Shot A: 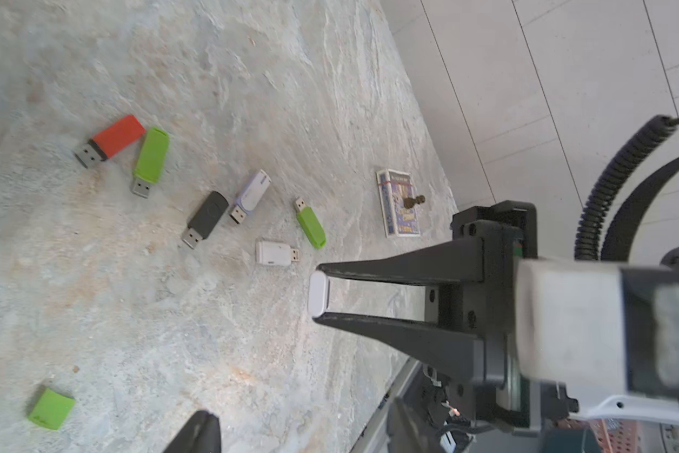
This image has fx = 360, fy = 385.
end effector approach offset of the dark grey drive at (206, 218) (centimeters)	20.5
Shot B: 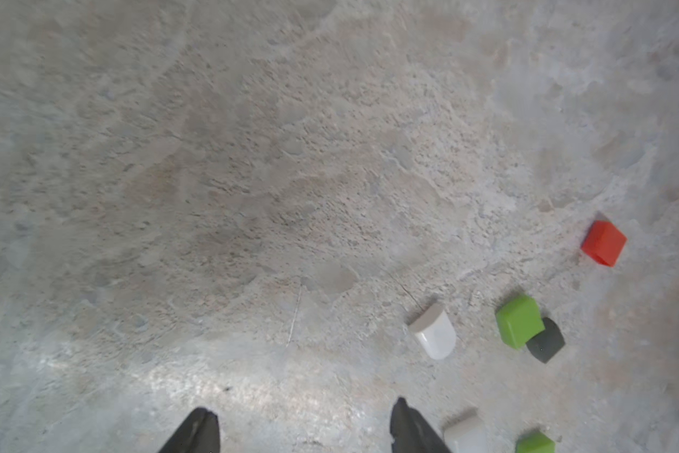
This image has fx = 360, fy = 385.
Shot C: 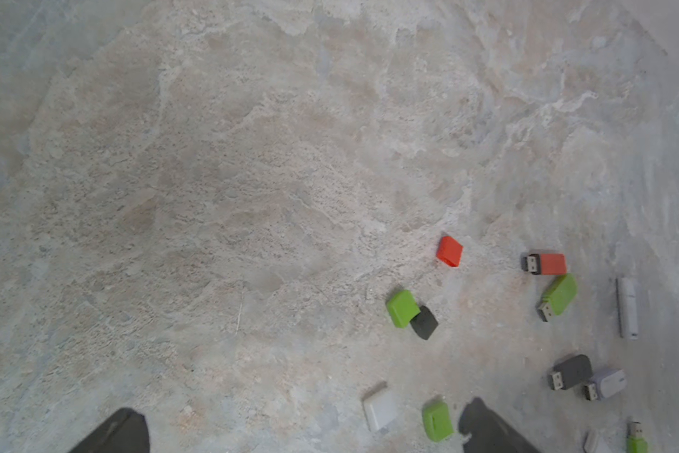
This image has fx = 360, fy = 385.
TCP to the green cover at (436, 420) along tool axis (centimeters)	9.0
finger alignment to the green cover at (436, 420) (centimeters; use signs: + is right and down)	[8.3, 12.7]
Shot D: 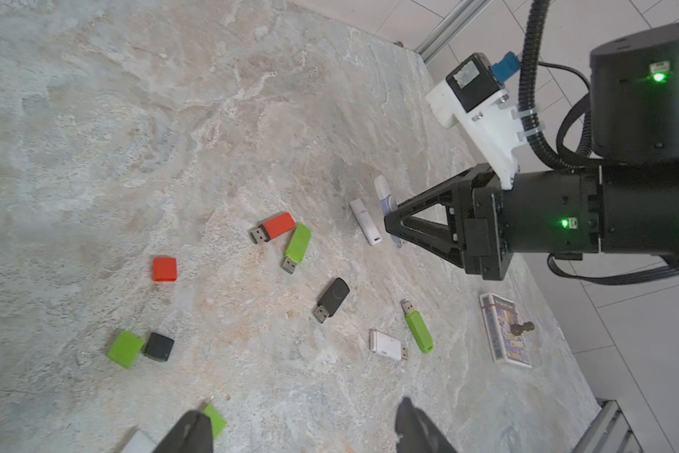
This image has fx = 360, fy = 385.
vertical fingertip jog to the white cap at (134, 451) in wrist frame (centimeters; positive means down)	13.1
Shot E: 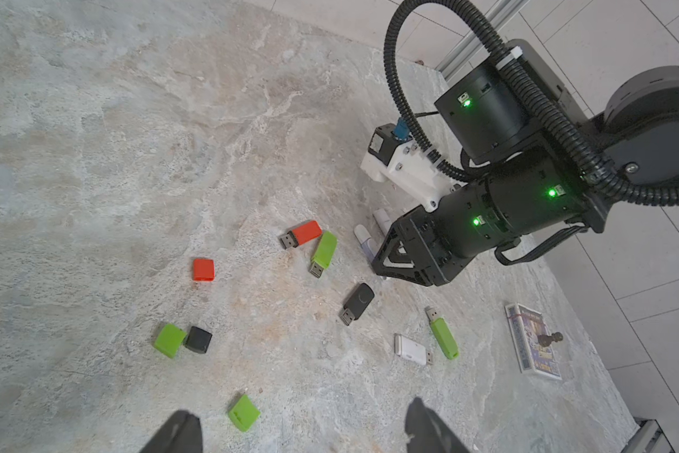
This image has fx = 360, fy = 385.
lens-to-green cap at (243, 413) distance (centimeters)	26.1
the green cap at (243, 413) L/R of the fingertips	left
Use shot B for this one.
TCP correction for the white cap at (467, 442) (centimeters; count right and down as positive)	[7.6, 7.8]
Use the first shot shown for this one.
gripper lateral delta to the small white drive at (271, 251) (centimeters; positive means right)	-3.3
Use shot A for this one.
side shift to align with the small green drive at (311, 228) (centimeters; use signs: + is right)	0.4
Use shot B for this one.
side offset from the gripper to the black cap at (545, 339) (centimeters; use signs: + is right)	11.2
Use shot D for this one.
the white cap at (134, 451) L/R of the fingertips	left
